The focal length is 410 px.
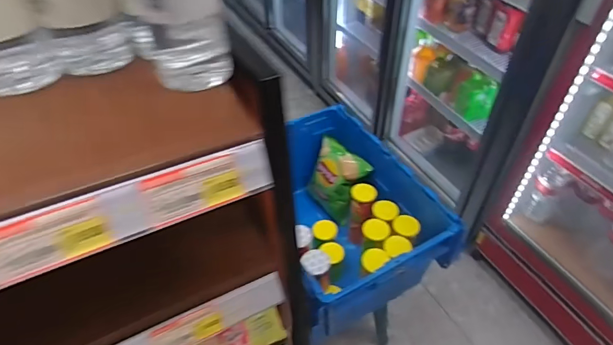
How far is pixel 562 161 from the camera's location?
128.9 cm

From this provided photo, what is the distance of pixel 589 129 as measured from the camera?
4.227 ft

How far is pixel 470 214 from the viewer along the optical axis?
159.7 centimetres

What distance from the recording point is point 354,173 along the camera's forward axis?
1.231 metres

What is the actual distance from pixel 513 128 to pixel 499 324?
0.786m

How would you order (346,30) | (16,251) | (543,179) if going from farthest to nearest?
1. (346,30)
2. (543,179)
3. (16,251)

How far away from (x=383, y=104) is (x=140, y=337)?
1.621 metres

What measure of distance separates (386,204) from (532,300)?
2.787ft

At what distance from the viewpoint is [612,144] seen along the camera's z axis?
120.0cm

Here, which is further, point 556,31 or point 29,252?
point 556,31

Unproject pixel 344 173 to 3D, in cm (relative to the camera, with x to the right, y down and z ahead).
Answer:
(12.0, 0.4, 124.2)

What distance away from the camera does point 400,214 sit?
1.106 metres

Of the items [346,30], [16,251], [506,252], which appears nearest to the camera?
[16,251]

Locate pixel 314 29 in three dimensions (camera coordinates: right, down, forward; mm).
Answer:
(53, -769, 2230)

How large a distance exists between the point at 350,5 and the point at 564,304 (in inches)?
66.20

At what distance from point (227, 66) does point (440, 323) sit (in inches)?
59.43

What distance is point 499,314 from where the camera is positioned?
5.077ft

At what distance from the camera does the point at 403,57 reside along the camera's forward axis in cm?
172.8

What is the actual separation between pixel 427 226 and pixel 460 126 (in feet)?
2.664

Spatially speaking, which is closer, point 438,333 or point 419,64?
point 438,333

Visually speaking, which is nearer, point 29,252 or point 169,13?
point 29,252

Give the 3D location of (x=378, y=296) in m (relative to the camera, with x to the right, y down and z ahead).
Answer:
(0.176, 0.300, 0.979)

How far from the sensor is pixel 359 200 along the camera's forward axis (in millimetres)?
1149
